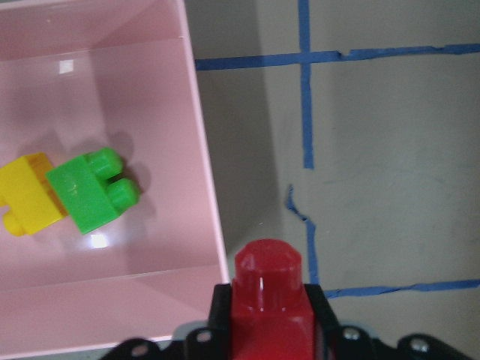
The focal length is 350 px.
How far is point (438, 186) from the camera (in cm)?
34.7
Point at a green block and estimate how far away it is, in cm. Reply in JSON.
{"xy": [94, 198], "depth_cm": 30.5}
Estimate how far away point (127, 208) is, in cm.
31.9
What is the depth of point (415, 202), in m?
0.35
